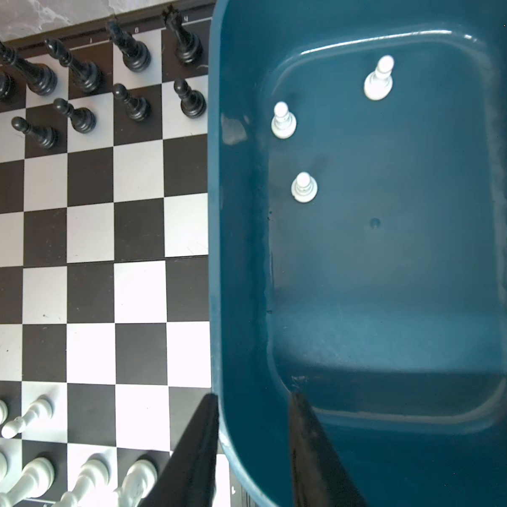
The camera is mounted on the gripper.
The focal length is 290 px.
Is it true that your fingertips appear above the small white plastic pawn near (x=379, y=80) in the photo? No
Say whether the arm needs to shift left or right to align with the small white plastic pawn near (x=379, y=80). Right
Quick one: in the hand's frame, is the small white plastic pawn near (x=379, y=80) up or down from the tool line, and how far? Up: 9.4 centimeters
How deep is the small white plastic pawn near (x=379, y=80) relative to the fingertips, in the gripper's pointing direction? 12.7 centimeters
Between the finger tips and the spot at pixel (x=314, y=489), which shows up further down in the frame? The spot at pixel (x=314, y=489)
